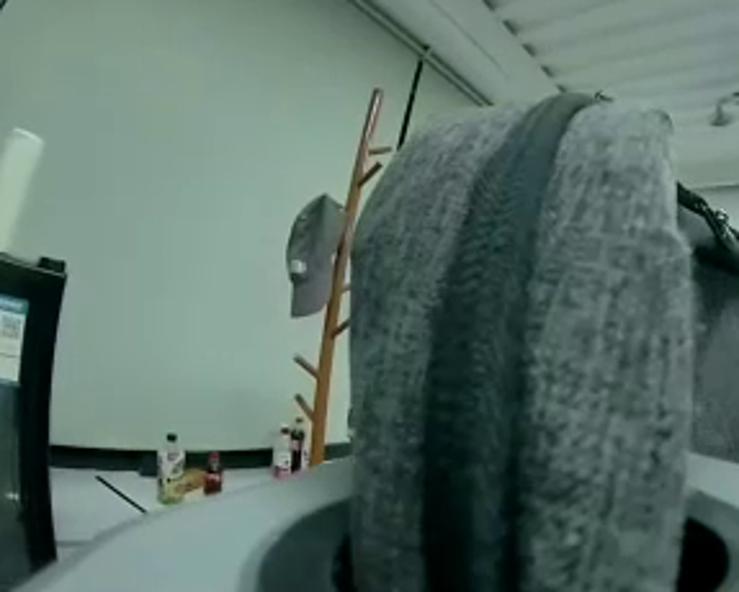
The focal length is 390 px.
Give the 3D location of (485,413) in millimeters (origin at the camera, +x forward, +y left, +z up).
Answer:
(61, -18, -20)

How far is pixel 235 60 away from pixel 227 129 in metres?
0.282

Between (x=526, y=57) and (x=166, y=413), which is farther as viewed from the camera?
(x=526, y=57)

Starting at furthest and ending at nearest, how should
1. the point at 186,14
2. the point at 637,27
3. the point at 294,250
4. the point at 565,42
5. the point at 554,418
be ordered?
the point at 565,42 → the point at 637,27 → the point at 186,14 → the point at 294,250 → the point at 554,418

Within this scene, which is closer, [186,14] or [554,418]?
[554,418]

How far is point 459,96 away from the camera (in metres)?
2.178

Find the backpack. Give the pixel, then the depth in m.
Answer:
[521,446], 0.059 m

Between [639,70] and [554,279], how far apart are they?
2.868 m

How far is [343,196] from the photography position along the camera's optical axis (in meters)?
1.774

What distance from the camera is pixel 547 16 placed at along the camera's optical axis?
5.758 feet

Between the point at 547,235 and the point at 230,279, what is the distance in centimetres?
156.2

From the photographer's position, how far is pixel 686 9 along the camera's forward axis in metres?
1.263

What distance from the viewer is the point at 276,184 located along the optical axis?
1589 millimetres

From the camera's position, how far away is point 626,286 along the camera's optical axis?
52 millimetres

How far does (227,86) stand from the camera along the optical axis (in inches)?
56.04

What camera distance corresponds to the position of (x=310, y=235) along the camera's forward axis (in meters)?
0.940

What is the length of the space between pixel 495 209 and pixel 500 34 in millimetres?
2547

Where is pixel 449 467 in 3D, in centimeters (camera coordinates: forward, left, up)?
(6.4, -1.2, -2.9)

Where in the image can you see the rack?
[341, 271]
